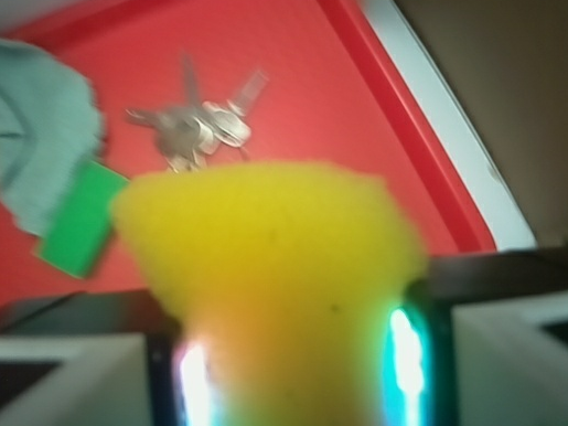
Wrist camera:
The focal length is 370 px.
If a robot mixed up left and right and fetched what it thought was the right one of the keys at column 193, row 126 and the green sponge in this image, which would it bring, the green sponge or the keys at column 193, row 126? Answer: the green sponge
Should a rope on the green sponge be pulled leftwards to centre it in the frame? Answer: no
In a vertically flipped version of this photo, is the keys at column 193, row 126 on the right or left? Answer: left
